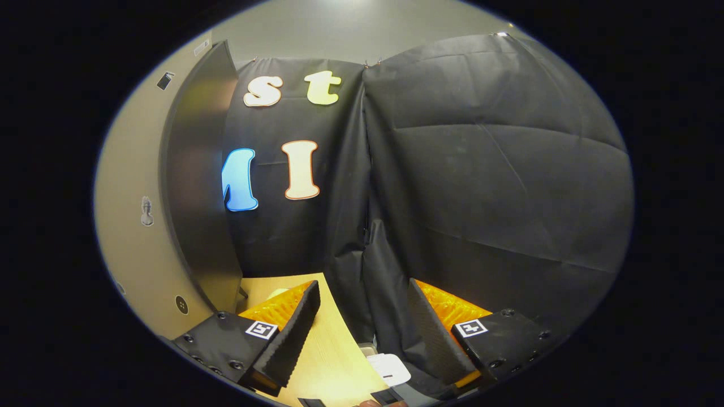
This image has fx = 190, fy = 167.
the surface at 360,95 observed depth (millimeters):
816
depth at the surface at 455,155 (millimeters):
456
closest between the surface at 385,170 and the surface at 501,230:
surface at 501,230
the surface at 382,280 vs the surface at 500,129 farther:
surface at 382,280
range to the surface at 486,111 (millimeters):
347
